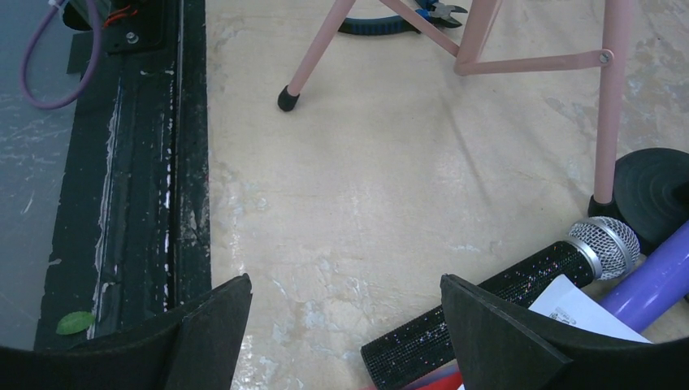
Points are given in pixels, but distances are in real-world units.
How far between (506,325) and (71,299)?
1.215 feet

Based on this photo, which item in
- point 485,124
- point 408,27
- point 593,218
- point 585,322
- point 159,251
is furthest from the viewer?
point 408,27

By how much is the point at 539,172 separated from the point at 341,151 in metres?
0.196

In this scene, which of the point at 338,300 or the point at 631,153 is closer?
the point at 338,300

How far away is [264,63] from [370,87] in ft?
0.430

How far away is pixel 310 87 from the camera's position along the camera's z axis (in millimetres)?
398

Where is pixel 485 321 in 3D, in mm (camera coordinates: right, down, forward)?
(38, 35, 99)

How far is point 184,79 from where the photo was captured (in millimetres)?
416

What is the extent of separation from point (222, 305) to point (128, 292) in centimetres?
26.2

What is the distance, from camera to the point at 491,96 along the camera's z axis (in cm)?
37.9

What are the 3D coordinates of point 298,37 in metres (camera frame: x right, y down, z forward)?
(-0.064, -0.198, 0.430)

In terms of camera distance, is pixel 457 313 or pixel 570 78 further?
pixel 570 78

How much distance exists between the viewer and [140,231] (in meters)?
0.337

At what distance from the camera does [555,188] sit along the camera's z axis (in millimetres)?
333

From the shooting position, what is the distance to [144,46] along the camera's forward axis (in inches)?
16.76

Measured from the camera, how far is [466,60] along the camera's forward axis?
0.353 meters

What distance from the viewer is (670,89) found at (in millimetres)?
369
